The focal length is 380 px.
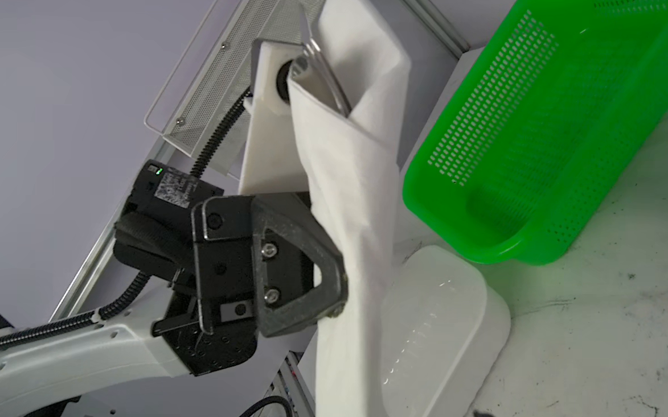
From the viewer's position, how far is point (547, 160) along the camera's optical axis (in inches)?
18.34

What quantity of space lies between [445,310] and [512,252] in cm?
18.6

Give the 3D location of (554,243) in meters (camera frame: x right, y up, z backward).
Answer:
(0.228, -0.034, -0.370)

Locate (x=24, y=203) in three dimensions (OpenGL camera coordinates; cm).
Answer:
(-46.3, 0.6, -63.8)

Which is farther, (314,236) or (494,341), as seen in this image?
(494,341)

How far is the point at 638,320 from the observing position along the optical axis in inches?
11.97

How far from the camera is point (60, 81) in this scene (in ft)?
2.07

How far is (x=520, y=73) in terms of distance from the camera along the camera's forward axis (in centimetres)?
53.3

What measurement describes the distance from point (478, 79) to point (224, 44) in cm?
41.8

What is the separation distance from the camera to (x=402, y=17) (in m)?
0.80

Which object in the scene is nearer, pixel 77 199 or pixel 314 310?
pixel 314 310

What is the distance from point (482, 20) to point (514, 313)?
571mm

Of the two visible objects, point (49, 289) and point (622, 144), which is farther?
point (49, 289)

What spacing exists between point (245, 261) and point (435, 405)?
0.894 feet

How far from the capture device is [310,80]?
0.16 meters

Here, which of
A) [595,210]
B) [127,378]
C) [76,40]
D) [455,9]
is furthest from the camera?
[455,9]

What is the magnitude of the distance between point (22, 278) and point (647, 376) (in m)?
0.82

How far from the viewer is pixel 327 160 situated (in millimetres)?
138

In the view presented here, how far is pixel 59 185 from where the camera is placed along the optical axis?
64.8cm

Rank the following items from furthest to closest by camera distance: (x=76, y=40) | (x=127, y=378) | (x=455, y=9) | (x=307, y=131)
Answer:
(x=455, y=9), (x=76, y=40), (x=127, y=378), (x=307, y=131)

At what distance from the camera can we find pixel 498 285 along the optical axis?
447 mm

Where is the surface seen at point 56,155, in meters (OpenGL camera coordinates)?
(-0.420, 0.075, -0.642)
